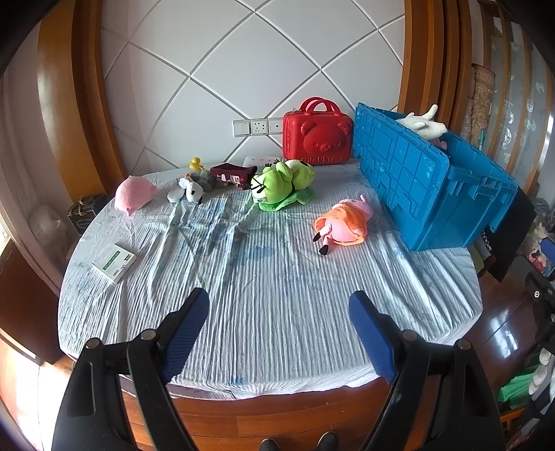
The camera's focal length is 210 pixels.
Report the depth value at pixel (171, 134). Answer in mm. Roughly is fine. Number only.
868
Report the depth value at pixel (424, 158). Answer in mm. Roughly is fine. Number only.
370
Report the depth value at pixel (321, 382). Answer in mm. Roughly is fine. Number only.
334
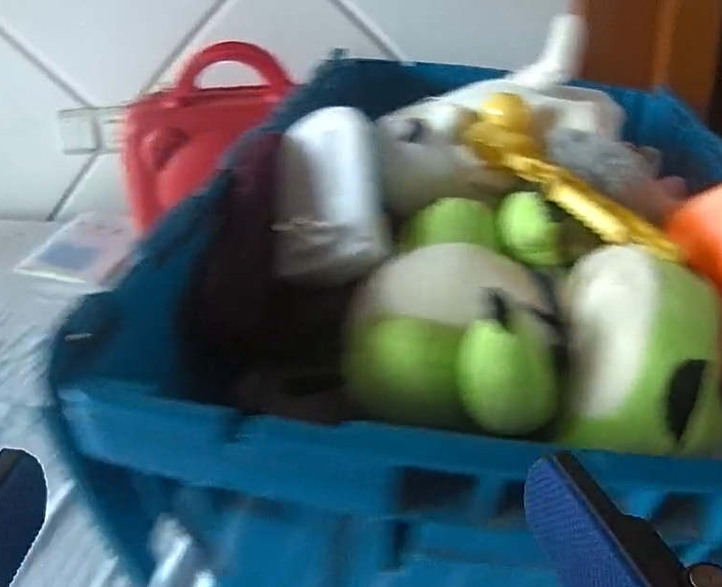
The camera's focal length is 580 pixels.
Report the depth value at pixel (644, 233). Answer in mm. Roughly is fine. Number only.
280
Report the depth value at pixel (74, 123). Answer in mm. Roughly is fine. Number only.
914
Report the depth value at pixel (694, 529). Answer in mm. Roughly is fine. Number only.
180
